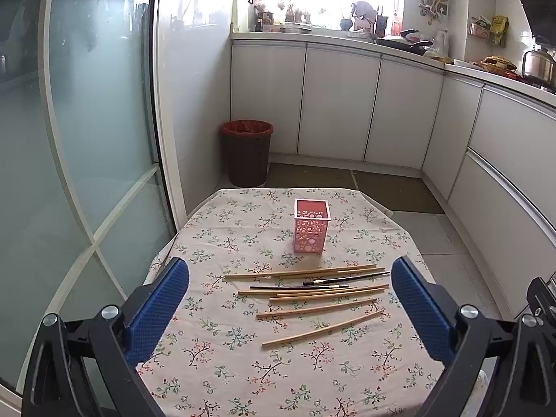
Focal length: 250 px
Operator: How much jaw opening does the pink lattice holder require in metres?
Robot: 0.068 metres
Operator: The pink lattice holder — depth in metres?
Robot: 0.512 metres
Operator: Whats the length of the pink lattice holder
Report lengths in metres.
Robot: 0.121 metres
Operator: Judging from the image, how far is the floral cloth at pixel (209, 374) from the bamboo chopstick at pixel (375, 314) in metres?
Robot: 0.322 metres
